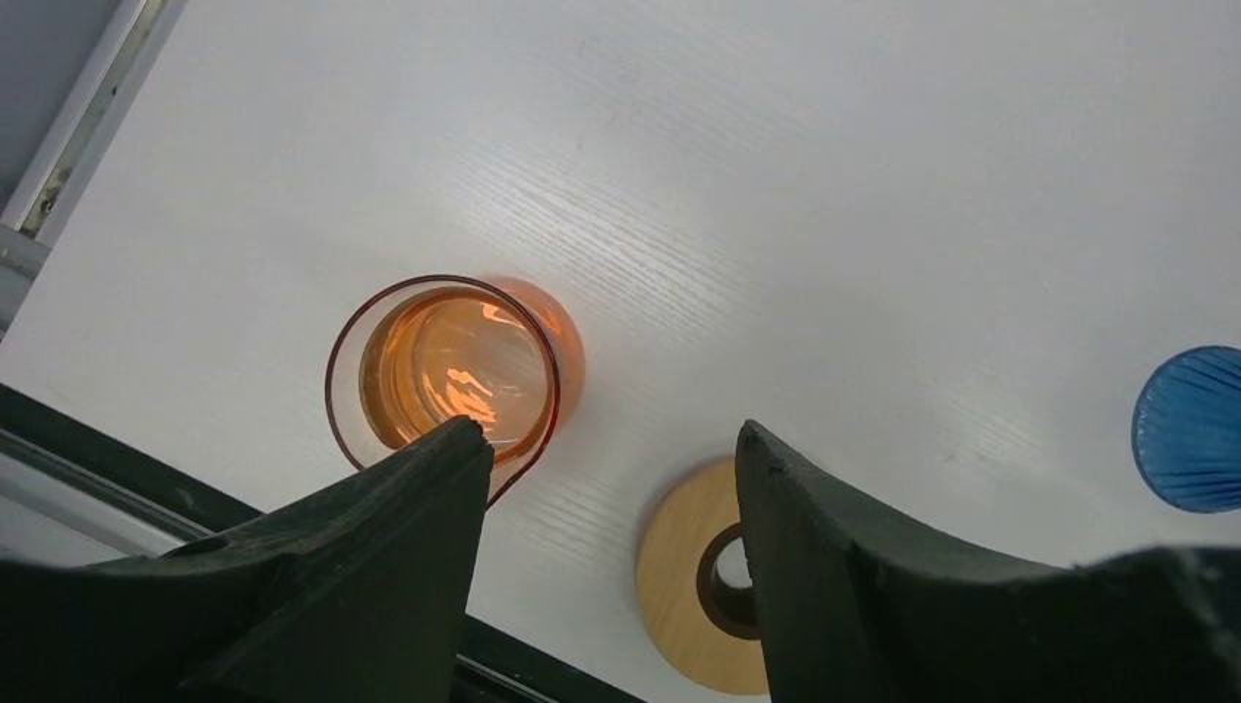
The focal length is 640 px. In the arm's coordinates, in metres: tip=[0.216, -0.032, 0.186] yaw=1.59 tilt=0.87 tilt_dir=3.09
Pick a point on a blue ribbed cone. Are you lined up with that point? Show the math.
Blue ribbed cone: at (1187, 413)
Spot straight below the gripper: (594, 383)
Gap right in the picture ≈ 0.333 m
Gap up in the picture ≈ -0.017 m
Picture right, in the arm's axes = (cos(yaw), sin(yaw)) = (cos(1.59), sin(1.59)) = (-0.019, 1.000)
Picture up, in the arm's axes = (-sin(yaw), cos(yaw)) = (-1.000, -0.019)
Move = gap right * picture right + gap up * picture up = 0.333 * (-0.019, 1.000) + (-0.017) * (-1.000, -0.019) = (0.011, 0.333) m
New position = tip + move = (0.216, -0.032) + (0.011, 0.333) = (0.227, 0.301) m
Length of the move = sqrt(0.011^2 + 0.333^2) = 0.333 m
Lined up (within 0.02 m)? 0.333 >= 0.02, so no
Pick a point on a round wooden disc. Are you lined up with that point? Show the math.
Round wooden disc: at (717, 658)
Spot straight below the gripper: (594, 383)
Gap right in the picture ≈ 0.060 m
Gap up in the picture ≈ -0.136 m
Picture right, in the arm's axes = (cos(yaw), sin(yaw)) = (cos(1.59), sin(1.59)) = (-0.019, 1.000)
Picture up, in the arm's axes = (-sin(yaw), cos(yaw)) = (-1.000, -0.019)
Move = gap right * picture right + gap up * picture up = 0.060 * (-0.019, 1.000) + (-0.136) * (-1.000, -0.019) = (0.135, 0.063) m
New position = tip + move = (0.216, -0.032) + (0.135, 0.063) = (0.351, 0.031) m
Length of the move = sqrt(0.135^2 + 0.063^2) = 0.149 m
Lined up (within 0.02 m)? 0.149 >= 0.02, so no
